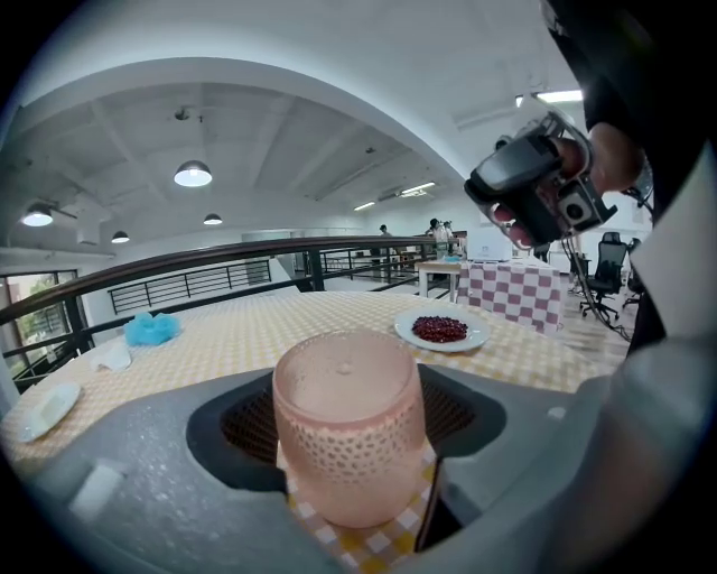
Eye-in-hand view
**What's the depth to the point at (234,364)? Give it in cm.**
20.0 cm

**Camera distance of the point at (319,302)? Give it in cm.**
48.9 cm

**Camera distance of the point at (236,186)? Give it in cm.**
454.0 cm

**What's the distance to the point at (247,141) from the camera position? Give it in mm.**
2707 mm

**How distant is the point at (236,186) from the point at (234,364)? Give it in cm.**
660.8 cm

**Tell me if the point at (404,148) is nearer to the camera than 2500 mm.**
no

